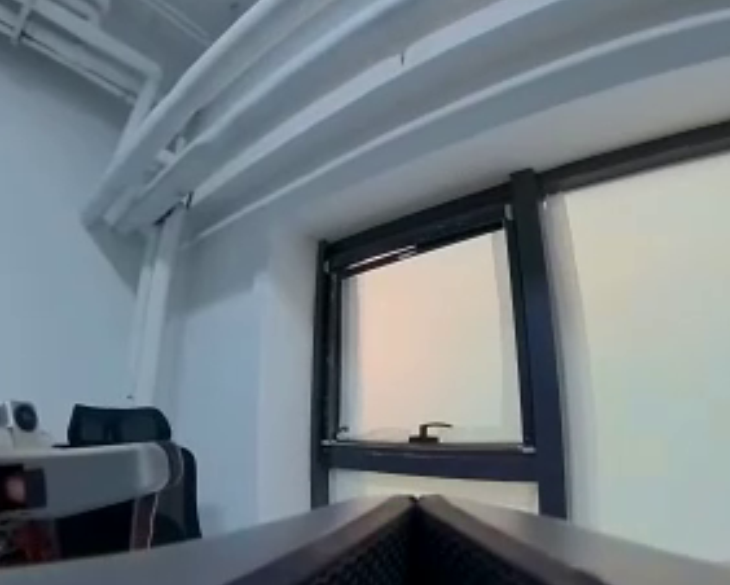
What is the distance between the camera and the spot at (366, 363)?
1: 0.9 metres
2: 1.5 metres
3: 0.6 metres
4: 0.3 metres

2

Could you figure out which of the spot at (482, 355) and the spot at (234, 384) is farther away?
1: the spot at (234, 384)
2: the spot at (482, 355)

1

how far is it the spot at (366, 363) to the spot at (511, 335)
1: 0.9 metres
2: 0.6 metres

2

